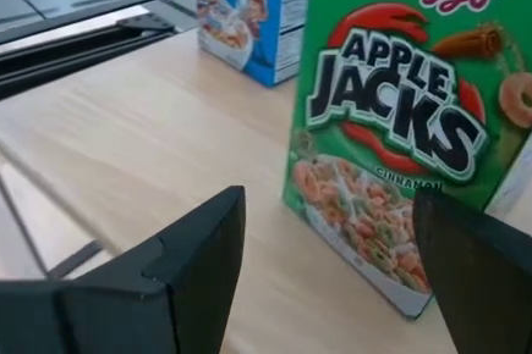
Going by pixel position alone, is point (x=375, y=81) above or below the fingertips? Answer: Above.
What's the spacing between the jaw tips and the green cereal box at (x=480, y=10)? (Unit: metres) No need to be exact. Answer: About 0.06 m.
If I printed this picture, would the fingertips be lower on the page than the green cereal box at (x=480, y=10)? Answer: Yes.
